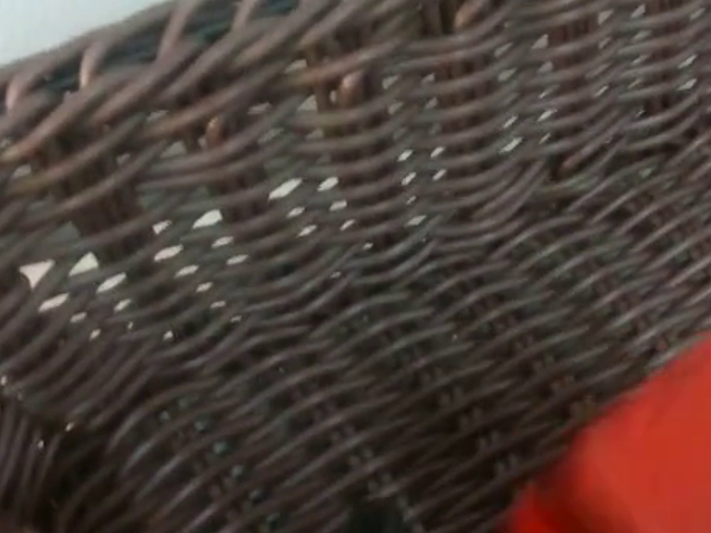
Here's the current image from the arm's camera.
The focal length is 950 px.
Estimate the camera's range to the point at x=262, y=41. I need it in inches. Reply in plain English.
The point at x=262, y=41 has a depth from the camera of 5.8 in.

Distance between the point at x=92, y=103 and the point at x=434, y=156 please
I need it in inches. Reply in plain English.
As the crow flies, the point at x=92, y=103 to the point at x=434, y=156 is 2.6 in.

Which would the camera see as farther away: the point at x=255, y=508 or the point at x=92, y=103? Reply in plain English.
Of the two, the point at x=255, y=508 and the point at x=92, y=103, the farther is the point at x=255, y=508.

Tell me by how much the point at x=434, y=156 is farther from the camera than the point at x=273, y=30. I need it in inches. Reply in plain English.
The depth of the point at x=434, y=156 exceeds that of the point at x=273, y=30 by 1.3 in.

